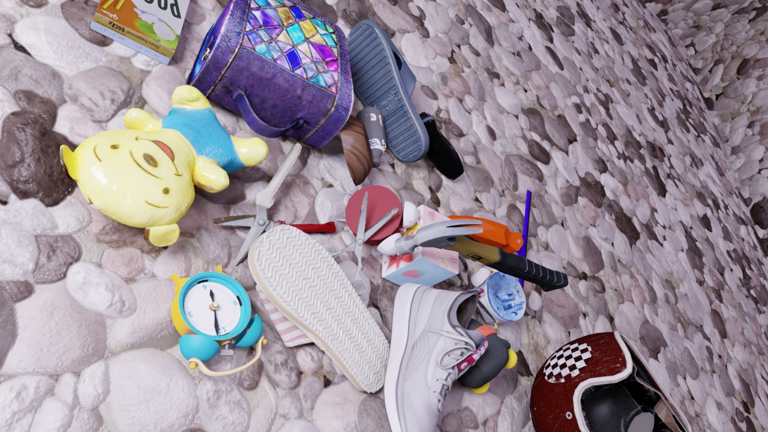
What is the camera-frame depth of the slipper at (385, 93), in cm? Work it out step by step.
Edges: (351, 29), (426, 155)
True size across the view ≈ 26.2 cm
Apparent size = √((426 - 351)² + (155 - 29)²) = 147 px
Focal length ≈ 550 px
Distance = focal length · true size / apparent size = 550 · 26.2 / 147 = 98.0 cm
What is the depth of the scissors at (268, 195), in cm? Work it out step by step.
Edges: (234, 264), (333, 222)
True size across the view ≈ 14.7 cm
Apparent size = √((333 - 234)² + (264 - 222)²) = 108 px
Distance = focal length · true size / apparent size = 550 · 14.7 / 108 = 74.9 cm
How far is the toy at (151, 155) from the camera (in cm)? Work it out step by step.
Edges: (94, 208), (210, 102)
True size across the view ≈ 18.4 cm
Apparent size = √((210 - 94)² + (208 - 102)²) = 157 px
Distance = focal length · true size / apparent size = 550 · 18.4 / 157 = 64.5 cm
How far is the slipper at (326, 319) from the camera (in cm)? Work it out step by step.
Edges: (254, 242), (384, 373)
True size across the view ≈ 24.1 cm
Apparent size = √((384 - 254)² + (373 - 242)²) = 185 px
Distance = focal length · true size / apparent size = 550 · 24.1 / 185 = 71.6 cm
